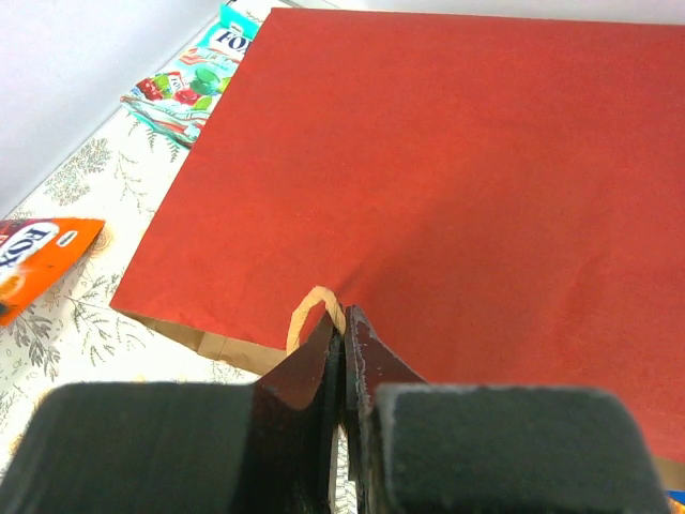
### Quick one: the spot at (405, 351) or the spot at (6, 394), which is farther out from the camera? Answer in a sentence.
Between the spot at (405, 351) and the spot at (6, 394), the one that lies farther from the camera is the spot at (6, 394).

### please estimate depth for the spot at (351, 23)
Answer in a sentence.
Relative to the camera, the spot at (351, 23) sits at a depth of 32.0 centimetres.

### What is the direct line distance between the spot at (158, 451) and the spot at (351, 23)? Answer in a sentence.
The segment joining the spot at (158, 451) and the spot at (351, 23) has a length of 35.1 centimetres.

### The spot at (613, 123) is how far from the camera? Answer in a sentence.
The depth of the spot at (613, 123) is 23.9 centimetres.

